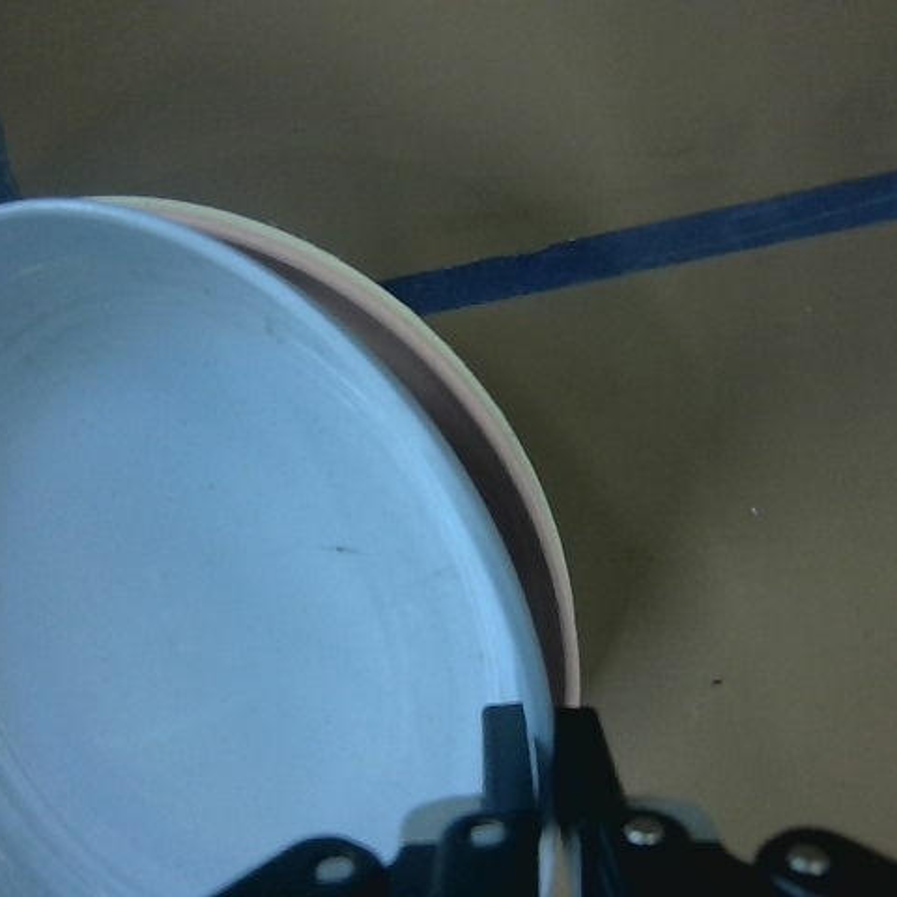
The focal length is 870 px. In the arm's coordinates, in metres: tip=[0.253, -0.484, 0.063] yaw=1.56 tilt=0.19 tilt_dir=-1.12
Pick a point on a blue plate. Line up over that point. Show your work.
Blue plate: pixel (193, 582)
Spot straight below the gripper: (555, 677)
Gap right in the picture ~ -0.089 m
Gap up in the picture ~ 0.017 m
Picture right, in the arm's axes = (cos(yaw), sin(yaw)) = (cos(1.56), sin(1.56)) = (0.011, 1.000)
Picture up, in the arm's axes = (-sin(yaw), cos(yaw)) = (-1.000, 0.011)
Move = gap right * picture right + gap up * picture up = -0.089 * (0.011, 1.000) + 0.017 * (-1.000, 0.011) = (-0.018, -0.089) m
Target = tip + move = (0.253, -0.484) + (-0.018, -0.089) = (0.235, -0.573) m
Distance to move = sqrt((-0.018)**2 + (-0.089)**2) = 0.091 m
Already lined up (within 0.02 m)? 0.091 >= 0.02, so no
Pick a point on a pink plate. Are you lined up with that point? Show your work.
Pink plate: pixel (499, 469)
Spot straight below the gripper: (555, 677)
Gap right in the picture ~ -0.013 m
Gap up in the picture ~ 0.048 m
Picture right, in the arm's axes = (cos(yaw), sin(yaw)) = (cos(1.56), sin(1.56)) = (0.011, 1.000)
Picture up, in the arm's axes = (-sin(yaw), cos(yaw)) = (-1.000, 0.011)
Move = gap right * picture right + gap up * picture up = -0.013 * (0.011, 1.000) + 0.048 * (-1.000, 0.011) = (-0.048, -0.012) m
Target = tip + move = (0.253, -0.484) + (-0.048, -0.012) = (0.205, -0.496) m
Distance to move = sqrt((-0.048)**2 + (-0.012)**2) = 0.049 m
Lined up (within 0.02 m)? 0.049 >= 0.02, so no
